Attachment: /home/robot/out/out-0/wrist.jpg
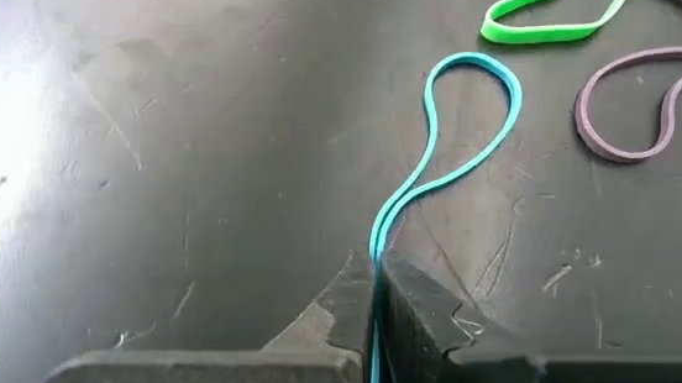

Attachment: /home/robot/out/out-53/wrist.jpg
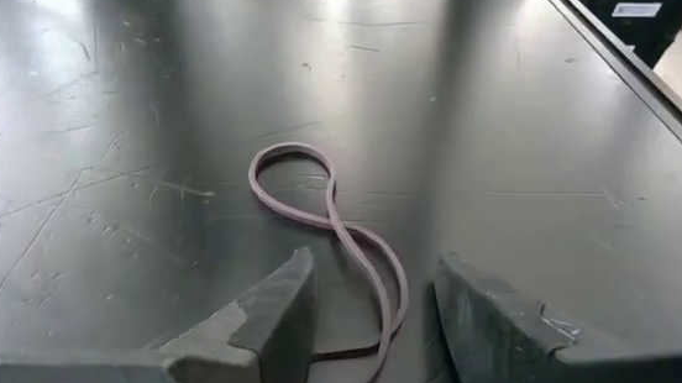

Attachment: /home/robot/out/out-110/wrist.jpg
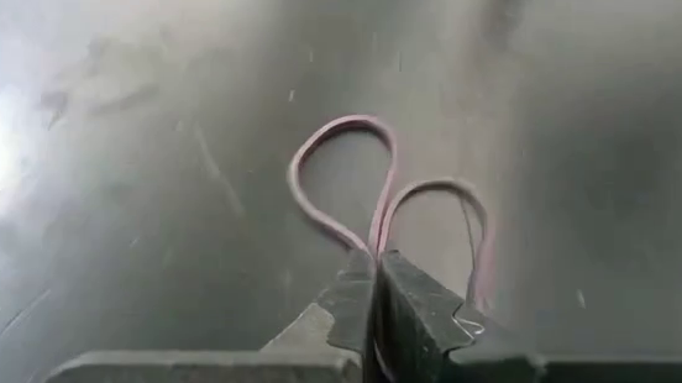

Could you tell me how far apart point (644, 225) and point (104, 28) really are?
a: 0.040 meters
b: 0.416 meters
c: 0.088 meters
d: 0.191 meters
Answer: d
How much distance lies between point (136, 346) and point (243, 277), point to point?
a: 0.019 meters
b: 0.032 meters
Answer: b
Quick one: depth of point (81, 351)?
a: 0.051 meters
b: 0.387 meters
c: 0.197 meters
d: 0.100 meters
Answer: d
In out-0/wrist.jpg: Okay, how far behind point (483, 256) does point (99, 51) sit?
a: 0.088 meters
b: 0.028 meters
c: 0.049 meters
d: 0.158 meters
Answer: b
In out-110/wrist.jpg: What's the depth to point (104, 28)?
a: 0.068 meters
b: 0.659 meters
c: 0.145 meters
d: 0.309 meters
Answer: c
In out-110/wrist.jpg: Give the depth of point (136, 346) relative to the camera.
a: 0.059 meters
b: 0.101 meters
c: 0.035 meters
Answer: b
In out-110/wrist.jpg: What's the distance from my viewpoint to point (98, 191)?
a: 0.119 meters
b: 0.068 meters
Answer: a
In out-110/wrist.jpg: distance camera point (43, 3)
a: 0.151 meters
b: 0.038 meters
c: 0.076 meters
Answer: a
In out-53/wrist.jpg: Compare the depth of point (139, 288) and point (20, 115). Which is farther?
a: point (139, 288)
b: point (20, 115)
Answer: b
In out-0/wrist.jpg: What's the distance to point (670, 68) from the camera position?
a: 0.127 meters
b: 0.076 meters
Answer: a
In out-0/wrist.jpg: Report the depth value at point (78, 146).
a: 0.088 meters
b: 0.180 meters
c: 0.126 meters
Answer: c
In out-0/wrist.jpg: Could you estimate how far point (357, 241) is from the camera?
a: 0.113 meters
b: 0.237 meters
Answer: a
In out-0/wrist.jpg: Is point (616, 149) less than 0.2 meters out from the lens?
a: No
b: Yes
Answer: b
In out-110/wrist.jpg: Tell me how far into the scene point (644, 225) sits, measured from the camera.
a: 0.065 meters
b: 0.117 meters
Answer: b
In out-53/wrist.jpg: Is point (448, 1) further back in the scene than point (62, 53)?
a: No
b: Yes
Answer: b
